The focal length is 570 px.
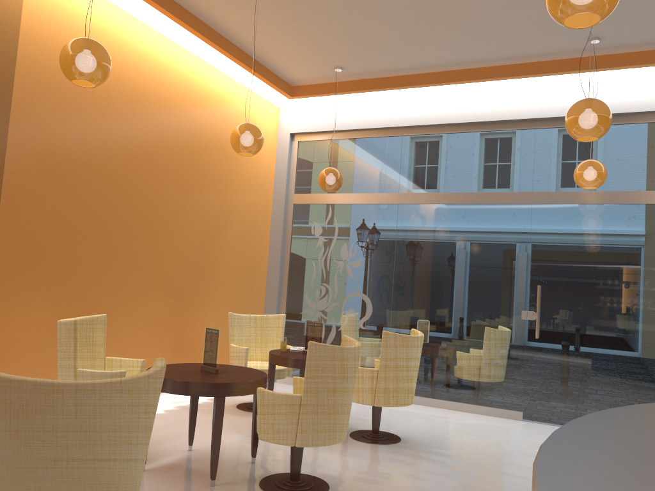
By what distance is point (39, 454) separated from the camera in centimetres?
186

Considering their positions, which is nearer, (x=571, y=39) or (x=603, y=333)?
(x=571, y=39)

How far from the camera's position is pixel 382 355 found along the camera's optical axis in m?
4.96

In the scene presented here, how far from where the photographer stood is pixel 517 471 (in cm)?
454

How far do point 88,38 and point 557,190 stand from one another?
17.0ft

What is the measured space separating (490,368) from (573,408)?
3.16 ft

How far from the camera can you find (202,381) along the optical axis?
3752 millimetres

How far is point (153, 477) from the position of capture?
150 inches

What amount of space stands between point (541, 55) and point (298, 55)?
268 cm

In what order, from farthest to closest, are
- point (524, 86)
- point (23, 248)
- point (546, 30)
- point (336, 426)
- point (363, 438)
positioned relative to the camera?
point (524, 86), point (546, 30), point (363, 438), point (23, 248), point (336, 426)

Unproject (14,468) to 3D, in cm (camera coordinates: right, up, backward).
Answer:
(-102, -73, -185)

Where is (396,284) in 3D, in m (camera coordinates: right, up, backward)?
(0.89, -0.49, -7.25)

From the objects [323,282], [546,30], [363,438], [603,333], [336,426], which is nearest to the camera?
[336,426]

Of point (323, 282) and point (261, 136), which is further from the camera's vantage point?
point (323, 282)

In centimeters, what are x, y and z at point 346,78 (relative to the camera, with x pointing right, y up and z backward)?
(24, 211, -717)

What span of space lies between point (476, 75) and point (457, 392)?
12.3ft

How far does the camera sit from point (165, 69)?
601 cm

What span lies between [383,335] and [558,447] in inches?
156

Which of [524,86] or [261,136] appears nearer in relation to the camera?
[261,136]

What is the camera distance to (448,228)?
7033mm

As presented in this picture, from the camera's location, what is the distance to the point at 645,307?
6.05 m

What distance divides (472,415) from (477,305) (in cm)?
127

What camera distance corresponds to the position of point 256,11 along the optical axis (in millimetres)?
5561
